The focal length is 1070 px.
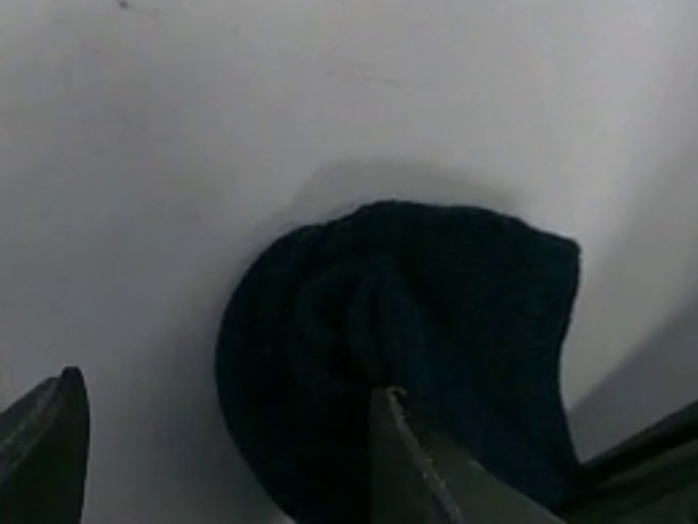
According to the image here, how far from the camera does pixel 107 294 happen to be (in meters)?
0.16

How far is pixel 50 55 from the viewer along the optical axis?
15.5 centimetres

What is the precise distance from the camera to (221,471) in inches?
7.02

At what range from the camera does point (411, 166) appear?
194mm

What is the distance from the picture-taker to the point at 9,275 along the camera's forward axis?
0.15 meters

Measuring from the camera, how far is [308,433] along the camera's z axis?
0.17m

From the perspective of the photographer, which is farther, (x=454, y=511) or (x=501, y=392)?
(x=501, y=392)

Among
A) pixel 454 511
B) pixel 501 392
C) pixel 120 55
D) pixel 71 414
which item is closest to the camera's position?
pixel 454 511

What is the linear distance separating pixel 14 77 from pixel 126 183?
2.3 centimetres

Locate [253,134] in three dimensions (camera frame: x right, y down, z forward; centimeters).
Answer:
(-1.6, -2.1, 17.5)

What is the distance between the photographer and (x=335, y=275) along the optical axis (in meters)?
0.17

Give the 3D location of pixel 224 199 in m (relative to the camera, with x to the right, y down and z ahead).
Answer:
(-0.021, -0.010, 0.173)

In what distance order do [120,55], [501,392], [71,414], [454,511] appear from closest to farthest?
[454,511] → [71,414] → [120,55] → [501,392]

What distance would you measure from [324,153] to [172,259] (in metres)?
0.03

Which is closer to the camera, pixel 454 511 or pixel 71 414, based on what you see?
pixel 454 511

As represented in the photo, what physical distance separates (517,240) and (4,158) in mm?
86

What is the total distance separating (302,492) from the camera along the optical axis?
0.17m

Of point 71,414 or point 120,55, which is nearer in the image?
point 71,414

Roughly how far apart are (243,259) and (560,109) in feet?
0.25

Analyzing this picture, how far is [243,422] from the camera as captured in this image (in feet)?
0.57

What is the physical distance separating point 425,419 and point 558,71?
0.344 ft

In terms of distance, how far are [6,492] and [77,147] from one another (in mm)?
70

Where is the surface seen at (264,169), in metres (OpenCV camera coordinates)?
(-0.014, -0.015, 0.177)
